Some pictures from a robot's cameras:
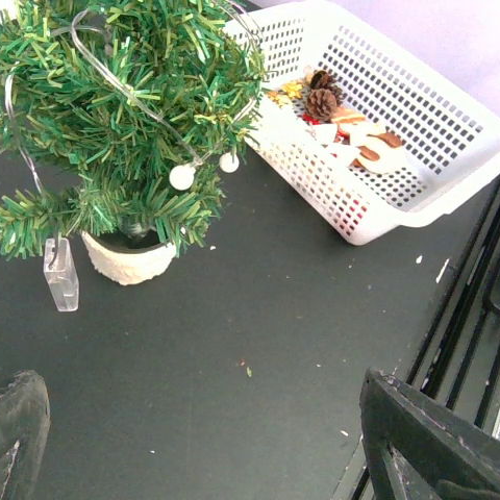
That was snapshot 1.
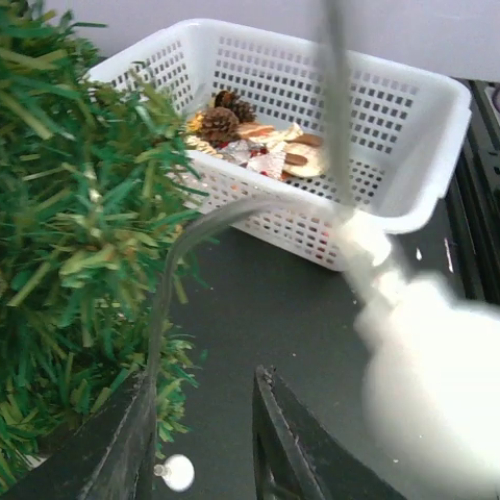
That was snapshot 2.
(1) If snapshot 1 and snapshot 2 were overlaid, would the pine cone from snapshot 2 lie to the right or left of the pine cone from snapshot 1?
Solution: left
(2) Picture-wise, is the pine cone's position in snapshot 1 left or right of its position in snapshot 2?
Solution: right
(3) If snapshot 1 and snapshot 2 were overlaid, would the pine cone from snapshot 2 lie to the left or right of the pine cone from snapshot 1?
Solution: left
